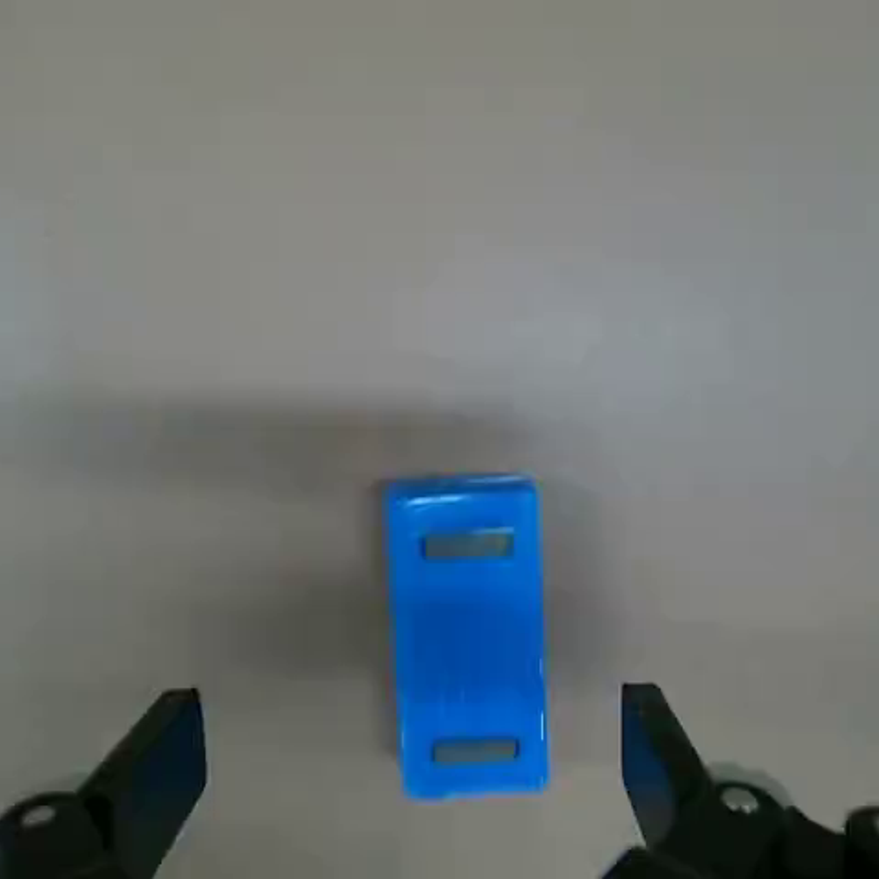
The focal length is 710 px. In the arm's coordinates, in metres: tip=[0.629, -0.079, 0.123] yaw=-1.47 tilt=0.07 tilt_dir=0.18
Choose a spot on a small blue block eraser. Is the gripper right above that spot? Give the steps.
Small blue block eraser: pixel (459, 632)
Where the gripper would land: (434, 591)
Offset right in the picture ≈ 0.008 m
Offset up in the picture ≈ -0.015 m
Picture right, in the arm's axes = (cos(yaw), sin(yaw)) = (cos(-1.47), sin(-1.47)) = (0.101, -0.995)
Picture up, in the arm's axes = (-sin(yaw), cos(yaw)) = (0.995, 0.101)
Move = offset right × picture right + offset up × picture up = 0.008 × (0.101, -0.995) + (-0.015) × (0.995, 0.101) = (-0.014, -0.009) m
New position = tip + move = (0.629, -0.079) + (-0.014, -0.009) = (0.615, -0.088) m
Length of the move = √((-0.014)² + (-0.009)²) = 0.017 m
Lined up (within 0.02 m)? 0.017 < 0.02, so yes
